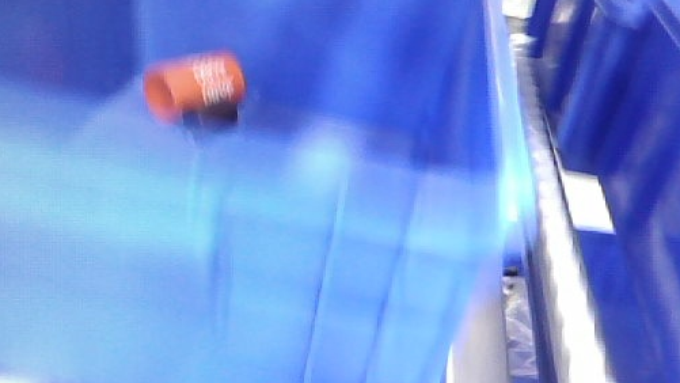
Tell me how wide the cylindrical capacitor at [196, 87] is. Use inches. Roughly is fine. -> About 2 inches
What is the true length of the cylindrical capacitor at [196, 87], not its size in pixels? Use inches. Roughly is fine. -> About 3 inches
please estimate depth for the blue bin at [359, 211]
Use inches. Roughly is fine. -> About 10 inches
